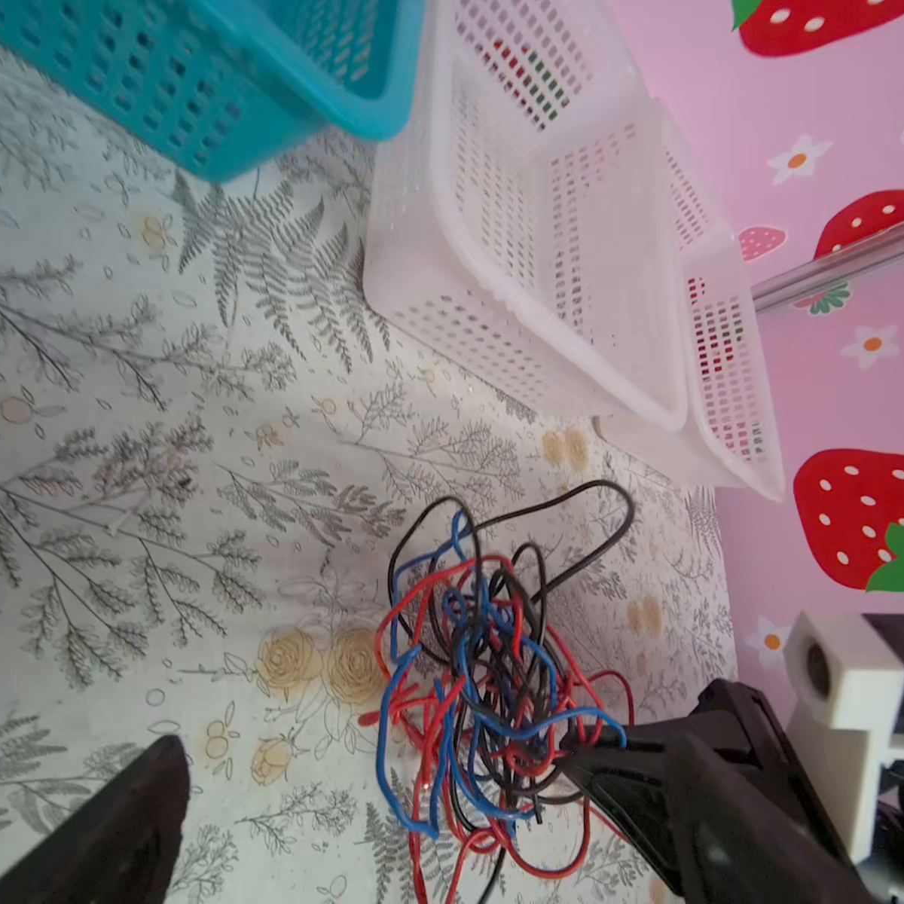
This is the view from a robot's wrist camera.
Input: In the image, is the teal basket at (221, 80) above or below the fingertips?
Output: The teal basket at (221, 80) appears above the fingertips in the image.
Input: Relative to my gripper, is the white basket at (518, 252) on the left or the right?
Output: Right, that's it.
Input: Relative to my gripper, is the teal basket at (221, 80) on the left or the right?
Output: Left, that's it.
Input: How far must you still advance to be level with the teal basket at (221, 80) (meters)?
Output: 0.163 meters more.
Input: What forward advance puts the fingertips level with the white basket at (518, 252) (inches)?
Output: 16.6 inches more.
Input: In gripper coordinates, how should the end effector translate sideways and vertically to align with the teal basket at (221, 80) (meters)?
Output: The gripper should go 0.073 meters left and 0.125 meters up.
